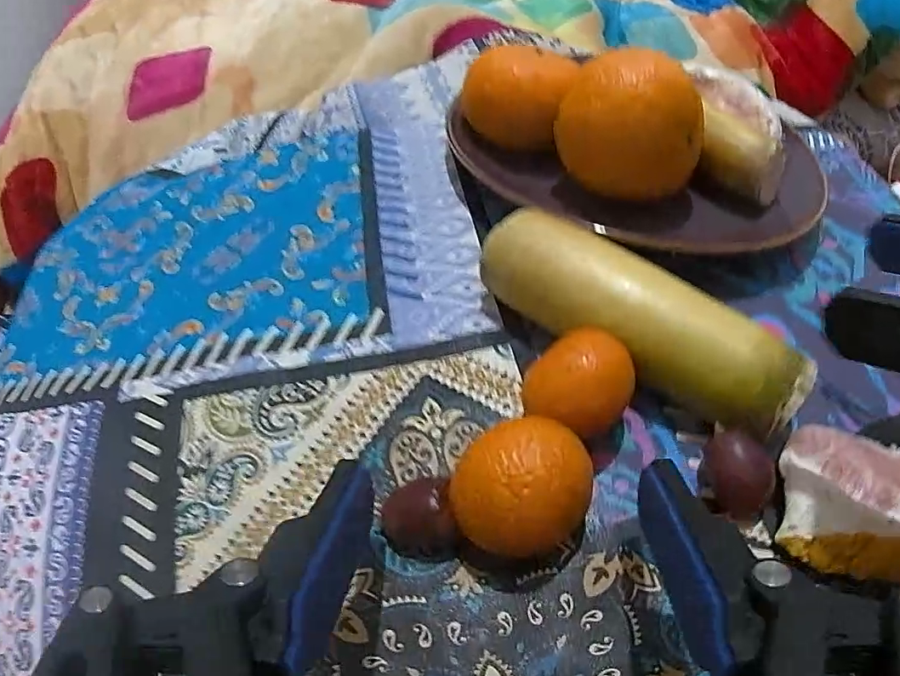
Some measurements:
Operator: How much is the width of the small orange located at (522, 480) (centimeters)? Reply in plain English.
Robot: roughly 3.6 cm
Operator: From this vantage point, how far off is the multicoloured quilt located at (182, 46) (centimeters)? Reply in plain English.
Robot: Around 39.8 cm.
